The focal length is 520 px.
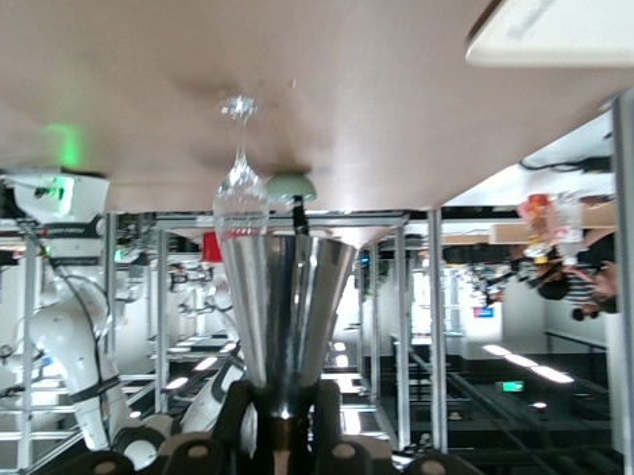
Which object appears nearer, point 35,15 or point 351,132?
point 35,15

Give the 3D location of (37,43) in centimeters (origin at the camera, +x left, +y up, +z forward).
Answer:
(28.2, 19.5, 52.0)

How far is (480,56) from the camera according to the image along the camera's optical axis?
0.55 metres

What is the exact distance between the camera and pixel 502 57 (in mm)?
553

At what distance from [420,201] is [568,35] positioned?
4.024ft

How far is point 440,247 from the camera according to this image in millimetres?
1875

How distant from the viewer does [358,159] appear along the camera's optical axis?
1.08 metres

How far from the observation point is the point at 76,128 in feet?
2.71

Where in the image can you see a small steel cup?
[285, 311]

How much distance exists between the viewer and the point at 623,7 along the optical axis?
0.46 meters

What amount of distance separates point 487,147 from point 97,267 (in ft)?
2.91

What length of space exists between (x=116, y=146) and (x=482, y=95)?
0.64 meters

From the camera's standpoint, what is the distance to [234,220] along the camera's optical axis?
73.4 centimetres

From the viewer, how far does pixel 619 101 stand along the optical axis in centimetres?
68.3

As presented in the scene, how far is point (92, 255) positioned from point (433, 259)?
1.15m

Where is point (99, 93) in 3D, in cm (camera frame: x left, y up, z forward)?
(28.2, 18.6, 67.2)

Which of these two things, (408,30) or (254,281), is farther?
(408,30)

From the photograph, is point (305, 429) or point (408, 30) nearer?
point (305, 429)
